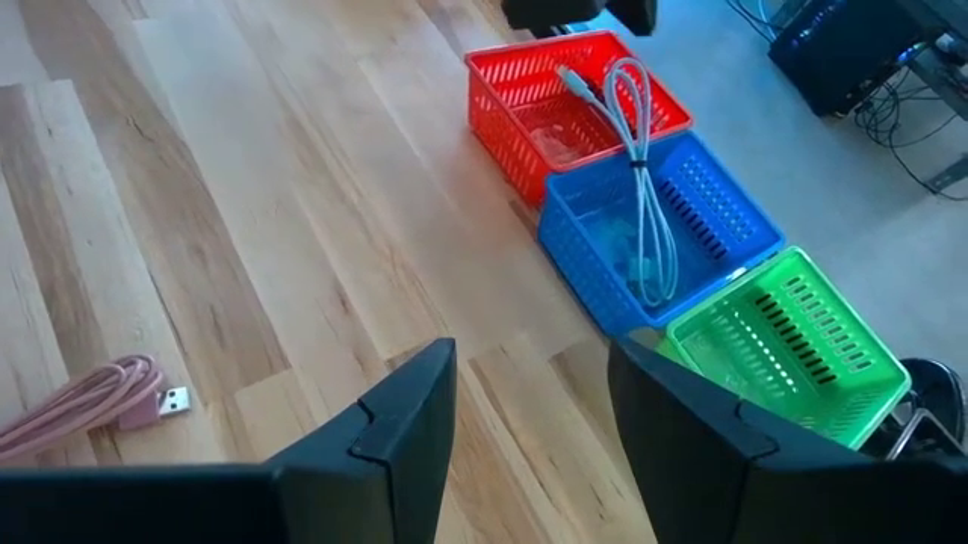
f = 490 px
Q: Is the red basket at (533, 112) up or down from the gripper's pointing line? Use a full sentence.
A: For pointing at the red basket at (533, 112), the required vertical shift in gripper coordinates is up.
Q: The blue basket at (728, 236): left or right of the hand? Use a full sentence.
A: Compared with the jaws, the blue basket at (728, 236) is off to the right.
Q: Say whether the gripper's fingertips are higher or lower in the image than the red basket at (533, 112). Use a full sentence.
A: In the image, the gripper's fingertips appear lower than the red basket at (533, 112).
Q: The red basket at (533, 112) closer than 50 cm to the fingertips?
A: yep
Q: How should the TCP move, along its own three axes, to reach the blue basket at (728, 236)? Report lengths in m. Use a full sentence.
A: In the end effector's own frame, reaching the blue basket at (728, 236) takes a move of 0.167 m to the right, 0.048 m down and 0.262 m forward.
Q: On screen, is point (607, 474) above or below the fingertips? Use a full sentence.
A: In the picture, point (607, 474) is below the fingertips.
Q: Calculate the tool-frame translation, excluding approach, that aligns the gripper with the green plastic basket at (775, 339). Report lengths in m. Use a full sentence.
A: The in-plane displacement from the gripper axis to the green plastic basket at (775, 339) amounts to 0.201 m to the right and 0.120 m down.
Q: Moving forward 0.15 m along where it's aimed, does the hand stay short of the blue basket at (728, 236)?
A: yep
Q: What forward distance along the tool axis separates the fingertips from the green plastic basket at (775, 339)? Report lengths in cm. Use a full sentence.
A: The axial distance from the jaws to the green plastic basket at (775, 339) is 23.3 cm.
